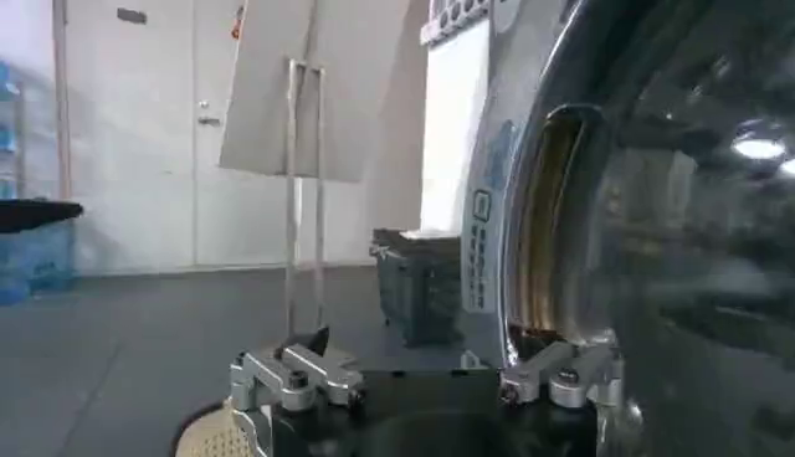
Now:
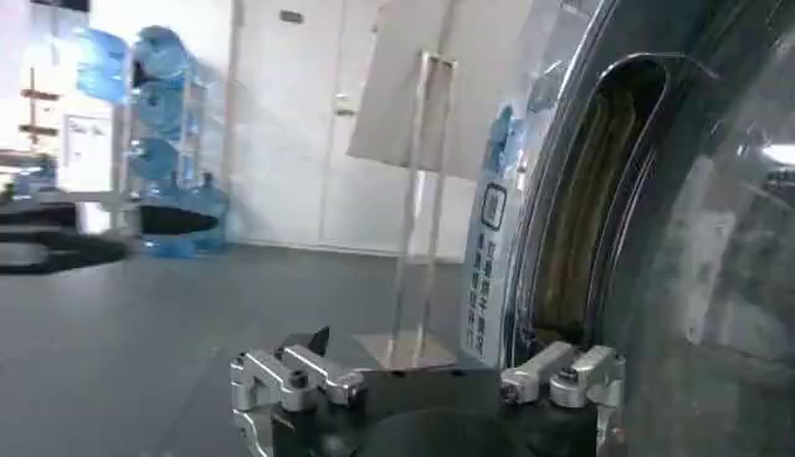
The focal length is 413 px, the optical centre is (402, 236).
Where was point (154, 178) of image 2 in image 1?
out of view
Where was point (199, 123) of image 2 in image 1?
[19, 139]
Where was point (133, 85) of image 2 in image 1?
out of view
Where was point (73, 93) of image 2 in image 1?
out of view
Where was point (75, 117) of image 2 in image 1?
out of view
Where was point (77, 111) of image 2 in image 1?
out of view
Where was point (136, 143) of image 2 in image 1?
out of view
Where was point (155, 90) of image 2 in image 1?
out of view
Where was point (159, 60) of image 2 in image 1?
out of view
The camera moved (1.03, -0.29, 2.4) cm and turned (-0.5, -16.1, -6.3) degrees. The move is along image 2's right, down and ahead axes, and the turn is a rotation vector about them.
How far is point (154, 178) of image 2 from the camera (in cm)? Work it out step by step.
Same point in image 1: out of view, so can't triangulate
Estimated depth ≈ 264.7 cm
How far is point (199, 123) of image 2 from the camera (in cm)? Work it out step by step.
Same point in image 1: (19, 139)
Lens distortion: small
With the camera's turn undone = (19, 139) rotated by (0.5, 16.1, 6.3) degrees = (203, 124)
Disparity in x = 203 - 199 = 4 px, too small to triangulate
Estimated depth ≈ 292.2 cm
